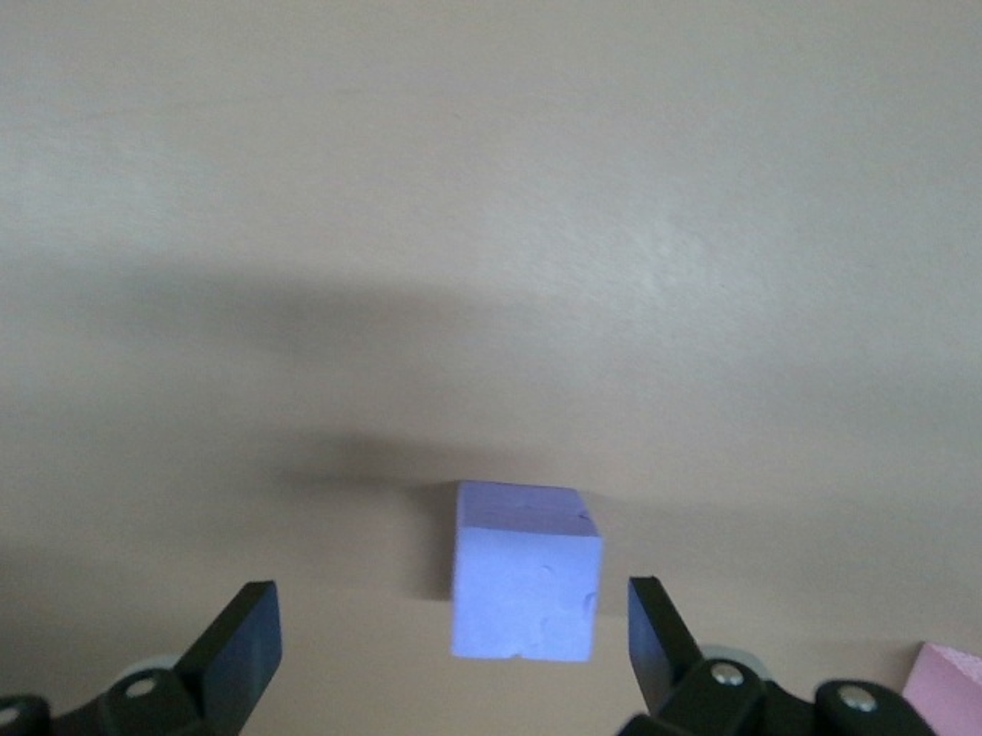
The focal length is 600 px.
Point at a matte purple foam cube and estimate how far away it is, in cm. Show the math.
Position in the image: (530, 545)
Edges: (523, 656), (531, 486)
Apparent size = √((531 − 523)² + (656 − 486)²) = 170 px
True size ≈ 7.6 cm
Depth = focal length × true size / apparent size = 600 × 7.6 / 170 = 26.8 cm
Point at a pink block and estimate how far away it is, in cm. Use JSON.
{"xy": [942, 689], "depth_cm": 29.6}
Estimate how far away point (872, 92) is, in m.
0.273
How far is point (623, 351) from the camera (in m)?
0.289
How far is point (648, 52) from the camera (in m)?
0.268
